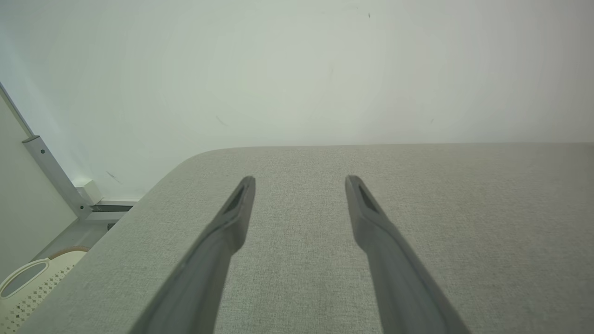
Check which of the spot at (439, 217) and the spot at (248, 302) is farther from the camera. spot at (439, 217)
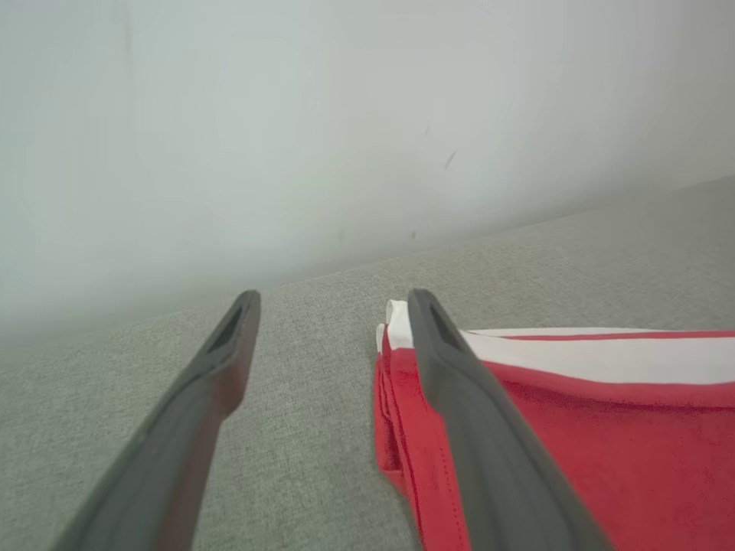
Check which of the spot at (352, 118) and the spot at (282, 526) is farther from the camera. spot at (352, 118)
